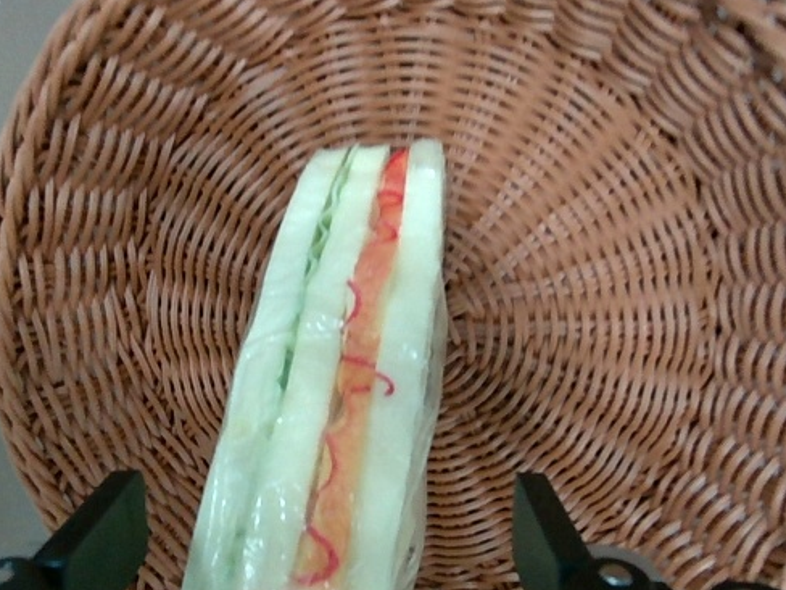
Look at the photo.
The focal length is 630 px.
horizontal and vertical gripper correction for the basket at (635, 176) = right by 4in / up by 3in
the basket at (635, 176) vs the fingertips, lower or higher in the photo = higher
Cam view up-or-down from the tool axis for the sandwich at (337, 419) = up
